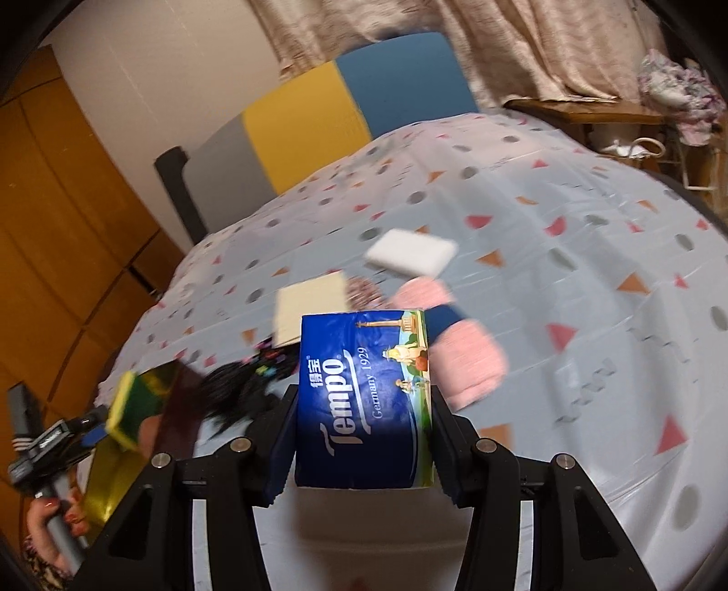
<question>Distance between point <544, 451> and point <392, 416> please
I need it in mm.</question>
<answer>Looks like 126 mm.</answer>
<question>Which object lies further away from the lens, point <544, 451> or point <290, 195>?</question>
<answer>Point <290, 195> is farther.</answer>
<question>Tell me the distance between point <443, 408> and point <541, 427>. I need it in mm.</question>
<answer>I get 112 mm.</answer>
